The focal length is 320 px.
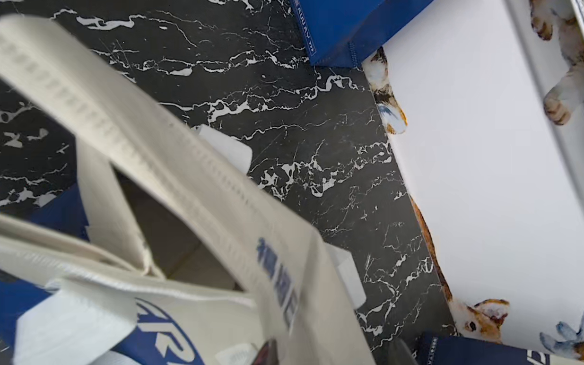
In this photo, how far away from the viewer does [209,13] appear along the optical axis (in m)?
0.437

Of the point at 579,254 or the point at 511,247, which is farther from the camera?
the point at 511,247

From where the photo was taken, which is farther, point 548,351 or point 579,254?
point 548,351

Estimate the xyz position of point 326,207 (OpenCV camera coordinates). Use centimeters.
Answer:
(5.3, 3.4, 46.5)

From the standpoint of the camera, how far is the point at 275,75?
47.1 cm

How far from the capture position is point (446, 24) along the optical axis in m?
0.477

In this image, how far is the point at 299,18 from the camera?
0.503 m

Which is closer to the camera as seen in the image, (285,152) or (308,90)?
(285,152)

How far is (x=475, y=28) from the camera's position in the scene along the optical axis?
446 millimetres

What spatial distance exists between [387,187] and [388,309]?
18.9cm

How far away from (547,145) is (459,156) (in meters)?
0.130

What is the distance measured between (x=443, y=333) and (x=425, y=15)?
0.515 metres

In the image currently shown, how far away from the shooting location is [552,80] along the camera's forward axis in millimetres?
387

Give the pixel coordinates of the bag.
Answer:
(189, 232)

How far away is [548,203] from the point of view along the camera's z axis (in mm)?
423

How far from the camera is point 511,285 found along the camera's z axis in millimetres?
493

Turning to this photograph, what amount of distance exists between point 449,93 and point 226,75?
0.356 m

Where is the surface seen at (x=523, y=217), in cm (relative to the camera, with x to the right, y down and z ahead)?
(36.6, 5.2, 45.4)
